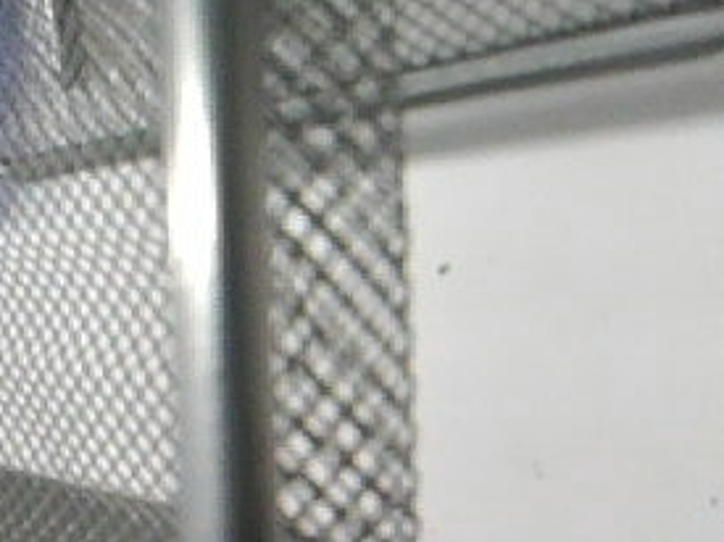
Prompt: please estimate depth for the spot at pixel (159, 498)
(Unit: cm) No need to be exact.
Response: ~18cm

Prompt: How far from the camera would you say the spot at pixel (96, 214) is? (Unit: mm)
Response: ~206mm

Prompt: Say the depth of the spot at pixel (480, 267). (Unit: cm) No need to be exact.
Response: ~25cm

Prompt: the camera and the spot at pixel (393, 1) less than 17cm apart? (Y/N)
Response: Y

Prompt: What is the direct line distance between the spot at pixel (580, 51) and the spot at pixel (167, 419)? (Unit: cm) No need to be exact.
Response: ~7cm

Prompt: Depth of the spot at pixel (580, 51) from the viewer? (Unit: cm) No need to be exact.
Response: ~16cm

